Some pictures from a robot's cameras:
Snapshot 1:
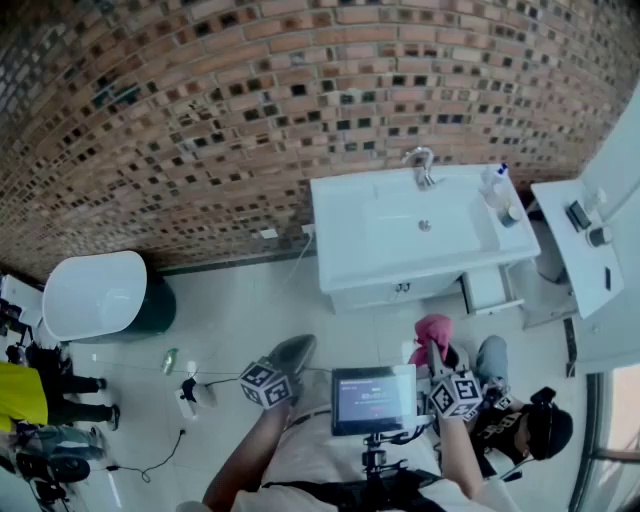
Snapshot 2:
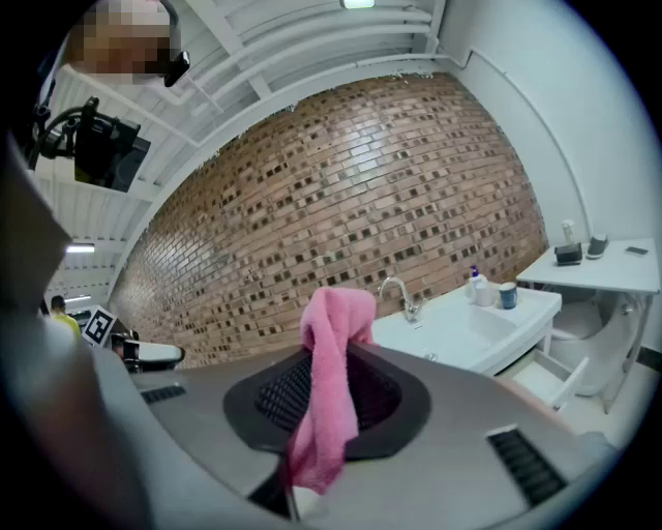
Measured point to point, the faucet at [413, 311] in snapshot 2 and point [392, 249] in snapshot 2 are 0.33 metres apart.
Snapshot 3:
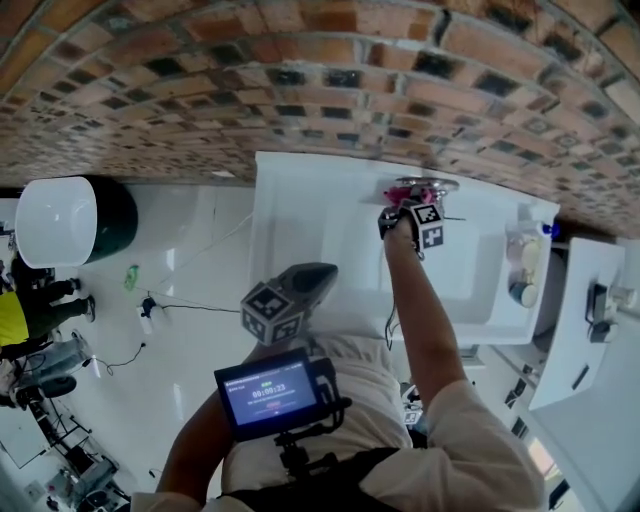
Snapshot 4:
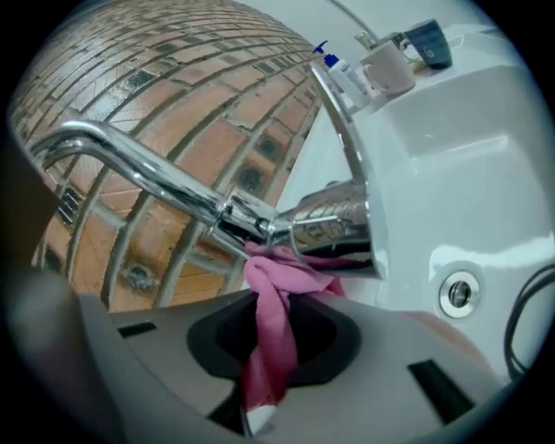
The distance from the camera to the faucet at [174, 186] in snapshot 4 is 0.06 metres.
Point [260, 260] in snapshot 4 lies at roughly 0.10 metres from the camera.
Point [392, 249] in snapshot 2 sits 0.81 metres from the camera.
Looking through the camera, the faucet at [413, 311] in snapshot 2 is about 0.71 metres away.
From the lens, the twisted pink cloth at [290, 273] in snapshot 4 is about 0.09 metres away.
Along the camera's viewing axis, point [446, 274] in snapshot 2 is 0.77 metres out.
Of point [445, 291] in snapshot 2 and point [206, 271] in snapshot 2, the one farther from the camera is point [206, 271] in snapshot 2.
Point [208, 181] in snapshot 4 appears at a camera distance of 0.14 metres.
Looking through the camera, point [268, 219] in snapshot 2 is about 0.91 metres away.
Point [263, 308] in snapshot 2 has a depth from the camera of 0.94 metres.
